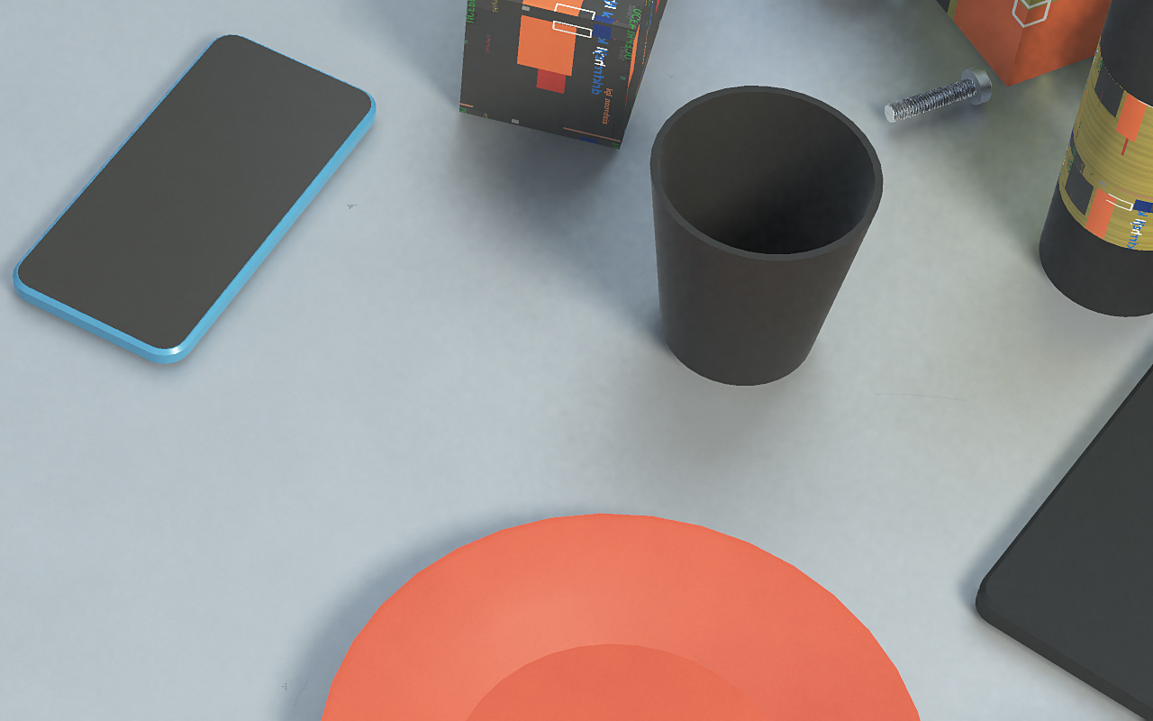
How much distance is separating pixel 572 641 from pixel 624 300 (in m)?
0.16

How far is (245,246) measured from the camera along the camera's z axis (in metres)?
1.19

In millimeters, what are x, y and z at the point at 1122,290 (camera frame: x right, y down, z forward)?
(211, -27, 1202)

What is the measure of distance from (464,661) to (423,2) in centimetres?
33.0

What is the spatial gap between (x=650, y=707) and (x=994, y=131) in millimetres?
320

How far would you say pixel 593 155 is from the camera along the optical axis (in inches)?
49.04

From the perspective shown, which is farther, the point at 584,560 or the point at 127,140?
the point at 127,140

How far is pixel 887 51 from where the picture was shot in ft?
4.25

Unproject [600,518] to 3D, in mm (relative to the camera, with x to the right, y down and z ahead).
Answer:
(9, 56, 1110)

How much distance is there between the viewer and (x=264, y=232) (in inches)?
47.09

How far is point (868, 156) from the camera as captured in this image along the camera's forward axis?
3.731ft

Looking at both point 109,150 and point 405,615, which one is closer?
point 405,615

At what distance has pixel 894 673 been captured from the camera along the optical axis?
1078 millimetres

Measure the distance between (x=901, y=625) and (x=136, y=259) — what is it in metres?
0.32

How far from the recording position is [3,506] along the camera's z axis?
111.7 centimetres

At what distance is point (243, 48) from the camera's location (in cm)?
125.6
